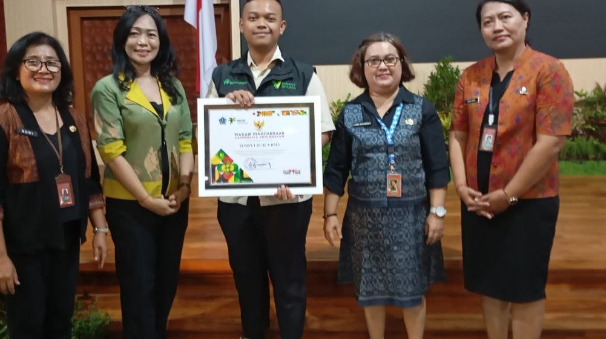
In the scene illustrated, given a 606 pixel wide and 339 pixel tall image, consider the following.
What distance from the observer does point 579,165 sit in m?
5.04

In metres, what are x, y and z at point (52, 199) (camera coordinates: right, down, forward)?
(-0.80, 0.10, 1.62)

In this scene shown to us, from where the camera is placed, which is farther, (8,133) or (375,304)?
(375,304)

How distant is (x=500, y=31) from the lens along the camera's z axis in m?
1.83

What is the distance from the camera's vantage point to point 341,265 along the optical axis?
7.09ft

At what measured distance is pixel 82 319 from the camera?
7.54ft

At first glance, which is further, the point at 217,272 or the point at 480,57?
the point at 480,57

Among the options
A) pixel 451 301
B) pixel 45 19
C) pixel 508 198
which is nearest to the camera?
pixel 508 198

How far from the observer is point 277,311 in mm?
2123

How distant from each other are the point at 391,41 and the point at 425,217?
0.68m

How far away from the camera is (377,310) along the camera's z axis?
2.12m

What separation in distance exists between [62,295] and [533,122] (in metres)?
1.73

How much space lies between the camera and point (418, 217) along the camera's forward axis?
201 centimetres

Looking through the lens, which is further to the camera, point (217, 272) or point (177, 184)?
point (217, 272)

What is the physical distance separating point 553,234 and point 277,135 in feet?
3.50

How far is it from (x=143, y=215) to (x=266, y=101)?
61 centimetres

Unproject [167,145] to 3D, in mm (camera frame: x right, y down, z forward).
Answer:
(-501, -87, 1894)

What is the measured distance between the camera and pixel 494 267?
197 centimetres

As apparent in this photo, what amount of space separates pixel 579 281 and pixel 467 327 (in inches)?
27.8

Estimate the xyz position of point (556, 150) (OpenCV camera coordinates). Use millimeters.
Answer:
(865, -67, 1813)

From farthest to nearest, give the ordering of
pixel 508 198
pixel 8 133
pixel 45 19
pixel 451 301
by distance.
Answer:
pixel 45 19
pixel 451 301
pixel 508 198
pixel 8 133

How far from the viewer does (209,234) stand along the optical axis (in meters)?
3.23

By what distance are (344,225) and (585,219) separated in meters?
2.14
